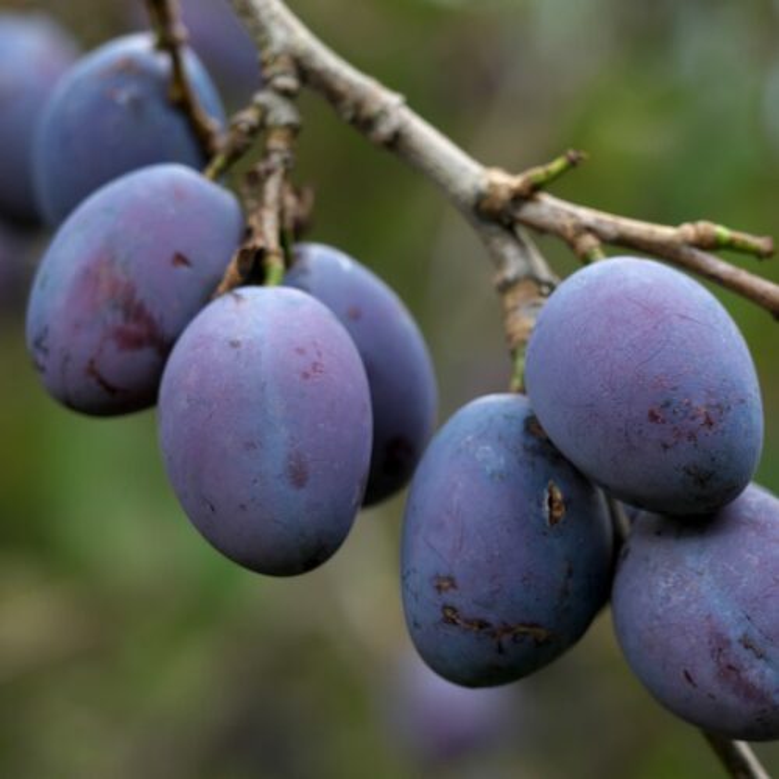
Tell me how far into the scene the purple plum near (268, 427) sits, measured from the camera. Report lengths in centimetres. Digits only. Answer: 33.2
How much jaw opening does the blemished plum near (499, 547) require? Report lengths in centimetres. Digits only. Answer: 3.3
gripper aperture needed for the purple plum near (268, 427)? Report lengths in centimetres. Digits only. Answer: 3.2
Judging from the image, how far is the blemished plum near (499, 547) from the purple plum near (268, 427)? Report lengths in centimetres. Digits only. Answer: 4.0
